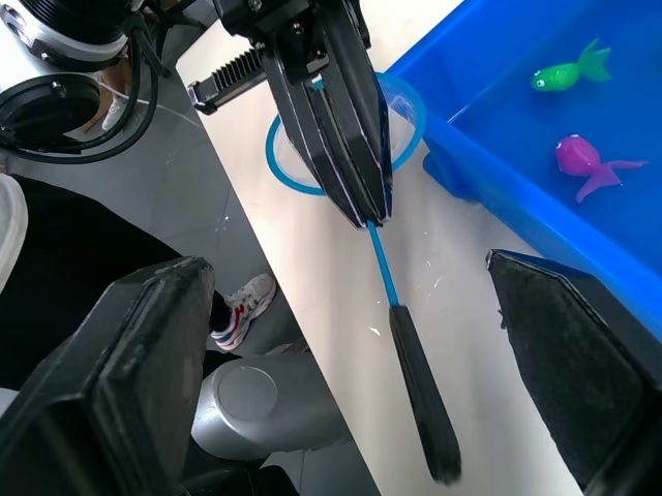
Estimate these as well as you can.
[request] what's the real distance point <321, 298> to point <398, 26>
Use millimetres. Answer in JSON.
[reply] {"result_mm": 257}
[request] Depth estimate for point <166, 355>, please. Use millimetres. Answer in JSON.
[reply] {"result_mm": 66}
[request] Which sits in front relative to the camera, point <590, 258> or point <426, 168>? Answer in JSON.
[reply] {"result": "point <590, 258>"}
[request] How far does point <398, 26> lie from the point of view of this shot in millimetres? Answer in JSON.
[reply] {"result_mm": 366}
[request] How far is point <321, 298> from me, looking through this camera in millimetres? Answer in JSON.
[reply] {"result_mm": 295}
[request] depth of point <360, 42>
Use millimetres. Answer in JSON.
[reply] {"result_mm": 135}
[request] Need depth of point <507, 97> from the camera. Use millimetres. Answer in JSON.
[reply] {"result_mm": 262}
[request] What's the distance between point <590, 258> and point <426, 168> in millimetres? Answer in JSON.
[reply] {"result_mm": 141}
